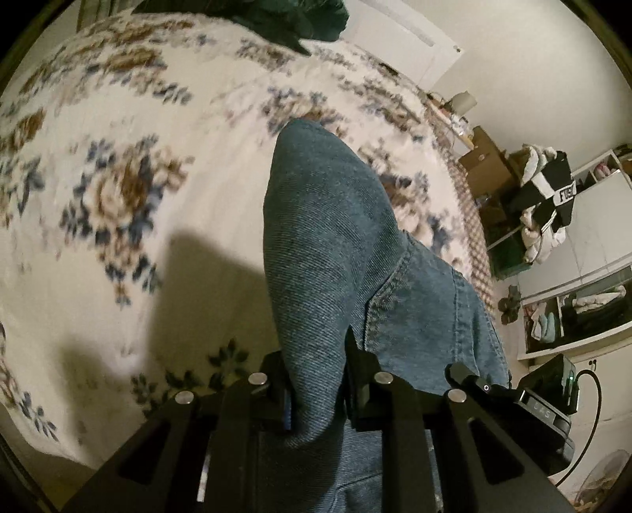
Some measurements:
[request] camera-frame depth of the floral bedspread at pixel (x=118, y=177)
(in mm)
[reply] Approx. 223 millimeters.
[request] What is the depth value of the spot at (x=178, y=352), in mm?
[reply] Approx. 222 millimeters.
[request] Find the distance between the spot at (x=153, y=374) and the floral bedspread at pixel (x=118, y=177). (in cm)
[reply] Approx. 25.3 centimeters.
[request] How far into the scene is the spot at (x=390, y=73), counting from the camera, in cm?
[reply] Approx. 92.0 centimeters.
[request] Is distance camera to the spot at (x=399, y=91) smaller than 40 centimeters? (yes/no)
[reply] No.
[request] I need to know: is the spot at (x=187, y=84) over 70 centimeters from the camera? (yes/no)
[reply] No.
